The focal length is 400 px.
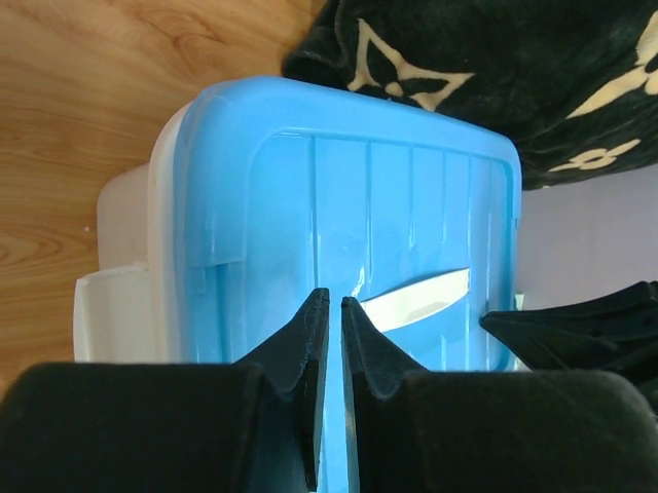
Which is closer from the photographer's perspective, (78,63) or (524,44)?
(78,63)

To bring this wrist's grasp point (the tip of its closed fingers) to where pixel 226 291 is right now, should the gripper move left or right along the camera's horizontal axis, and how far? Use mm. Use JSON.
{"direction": "left", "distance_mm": 43}

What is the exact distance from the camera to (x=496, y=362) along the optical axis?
1.205ft

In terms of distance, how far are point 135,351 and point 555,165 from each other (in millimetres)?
575

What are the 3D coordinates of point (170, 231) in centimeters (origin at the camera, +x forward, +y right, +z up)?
(15.1, -6.2, 0.7)

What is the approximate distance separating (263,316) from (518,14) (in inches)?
12.81

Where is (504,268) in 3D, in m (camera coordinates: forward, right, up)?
(0.368, 0.155, -0.017)

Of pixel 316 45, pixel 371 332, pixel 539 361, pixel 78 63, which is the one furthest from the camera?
pixel 316 45

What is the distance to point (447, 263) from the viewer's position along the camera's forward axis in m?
0.295

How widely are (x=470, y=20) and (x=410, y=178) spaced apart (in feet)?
0.636

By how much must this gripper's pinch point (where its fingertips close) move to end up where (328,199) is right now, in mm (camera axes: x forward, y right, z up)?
(54, -3, 44)

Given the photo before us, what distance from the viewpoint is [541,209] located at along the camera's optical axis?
0.844 m

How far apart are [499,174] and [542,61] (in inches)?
4.51

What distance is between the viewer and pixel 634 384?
0.923 ft

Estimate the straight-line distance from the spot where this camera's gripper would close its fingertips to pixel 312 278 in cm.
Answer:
5.2

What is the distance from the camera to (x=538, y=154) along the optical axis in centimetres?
50.9

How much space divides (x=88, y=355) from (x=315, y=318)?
11.8 cm

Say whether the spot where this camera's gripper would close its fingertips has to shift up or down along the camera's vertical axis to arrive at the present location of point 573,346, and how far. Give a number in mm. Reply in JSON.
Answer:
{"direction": "down", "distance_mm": 55}

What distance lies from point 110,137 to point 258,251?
19.8 cm

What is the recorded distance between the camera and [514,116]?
428mm

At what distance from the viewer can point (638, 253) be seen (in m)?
0.729

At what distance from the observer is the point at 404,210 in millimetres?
250

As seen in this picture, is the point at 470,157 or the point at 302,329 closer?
the point at 302,329

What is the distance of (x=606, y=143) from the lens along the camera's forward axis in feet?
1.673

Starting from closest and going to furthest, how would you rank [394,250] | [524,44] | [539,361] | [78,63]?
[394,250]
[78,63]
[539,361]
[524,44]

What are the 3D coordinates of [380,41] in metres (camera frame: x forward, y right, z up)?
(0.400, 0.046, 0.210)

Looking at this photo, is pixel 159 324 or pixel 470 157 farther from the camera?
pixel 470 157
